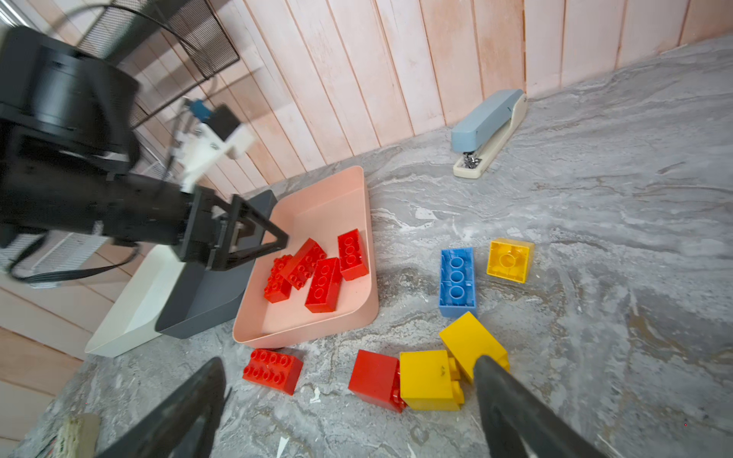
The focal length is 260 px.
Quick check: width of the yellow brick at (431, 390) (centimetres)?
4.3 cm

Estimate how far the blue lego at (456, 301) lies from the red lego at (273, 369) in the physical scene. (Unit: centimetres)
20.5 cm

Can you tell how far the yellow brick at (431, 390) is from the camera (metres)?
0.190 m

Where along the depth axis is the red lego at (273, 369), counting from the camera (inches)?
11.1 in

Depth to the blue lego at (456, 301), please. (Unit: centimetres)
24.0 cm

